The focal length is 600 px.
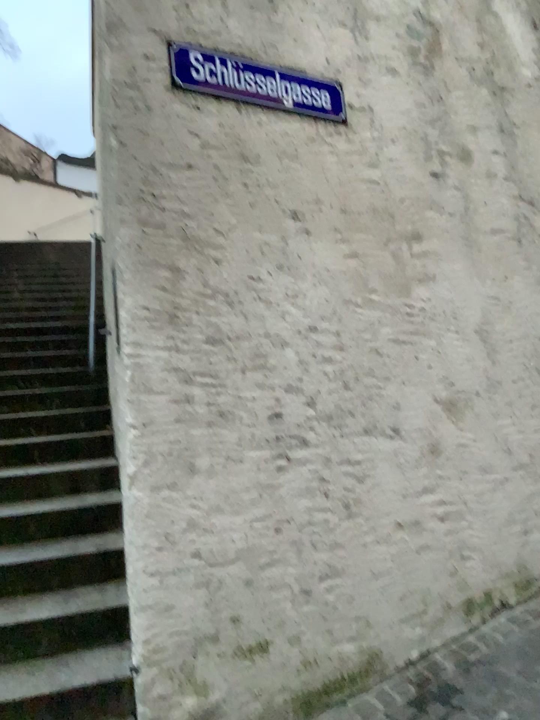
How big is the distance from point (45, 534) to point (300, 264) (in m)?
1.92

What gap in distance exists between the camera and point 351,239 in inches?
111

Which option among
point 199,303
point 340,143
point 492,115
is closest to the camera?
point 199,303

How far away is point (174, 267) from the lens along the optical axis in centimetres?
231

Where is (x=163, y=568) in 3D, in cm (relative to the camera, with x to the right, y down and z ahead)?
(-37, 75, 209)

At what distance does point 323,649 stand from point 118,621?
946mm

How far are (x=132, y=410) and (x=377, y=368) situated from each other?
1168mm

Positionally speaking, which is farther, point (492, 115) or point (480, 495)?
point (492, 115)

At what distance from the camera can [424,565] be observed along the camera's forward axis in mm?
2674

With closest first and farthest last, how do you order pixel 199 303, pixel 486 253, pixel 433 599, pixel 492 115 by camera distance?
pixel 199 303 → pixel 433 599 → pixel 486 253 → pixel 492 115

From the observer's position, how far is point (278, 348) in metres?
2.50

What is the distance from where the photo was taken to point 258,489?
2.33m

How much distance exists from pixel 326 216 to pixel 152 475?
1413 mm

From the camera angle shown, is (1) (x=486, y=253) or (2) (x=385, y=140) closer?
(2) (x=385, y=140)

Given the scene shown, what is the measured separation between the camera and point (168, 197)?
235 cm

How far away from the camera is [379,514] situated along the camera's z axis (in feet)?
8.52

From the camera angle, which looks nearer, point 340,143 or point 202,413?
point 202,413

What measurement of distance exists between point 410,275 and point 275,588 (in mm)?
1599

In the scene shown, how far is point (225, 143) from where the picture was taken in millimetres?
2553

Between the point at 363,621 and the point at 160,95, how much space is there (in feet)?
7.51

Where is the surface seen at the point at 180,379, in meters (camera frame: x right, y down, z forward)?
(-0.33, 0.10, 2.25)

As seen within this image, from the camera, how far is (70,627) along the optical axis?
8.55 ft

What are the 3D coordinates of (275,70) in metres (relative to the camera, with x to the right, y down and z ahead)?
(0.03, -1.30, 2.77)
